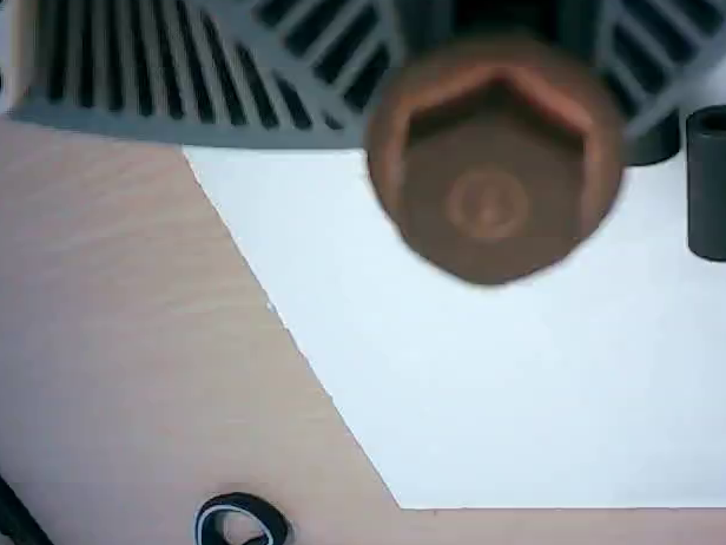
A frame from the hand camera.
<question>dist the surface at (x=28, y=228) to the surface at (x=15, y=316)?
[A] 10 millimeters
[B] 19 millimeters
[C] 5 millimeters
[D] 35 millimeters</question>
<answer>[D]</answer>
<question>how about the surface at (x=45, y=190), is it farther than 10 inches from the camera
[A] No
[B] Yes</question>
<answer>[A]</answer>
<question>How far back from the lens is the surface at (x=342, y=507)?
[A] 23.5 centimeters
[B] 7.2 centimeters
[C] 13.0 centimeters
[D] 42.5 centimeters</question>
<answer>[A]</answer>
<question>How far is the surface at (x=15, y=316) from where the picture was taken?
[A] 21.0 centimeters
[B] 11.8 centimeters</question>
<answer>[A]</answer>
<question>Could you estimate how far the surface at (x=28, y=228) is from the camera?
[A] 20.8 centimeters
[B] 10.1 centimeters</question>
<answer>[A]</answer>
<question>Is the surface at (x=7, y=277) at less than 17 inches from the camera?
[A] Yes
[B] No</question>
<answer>[A]</answer>
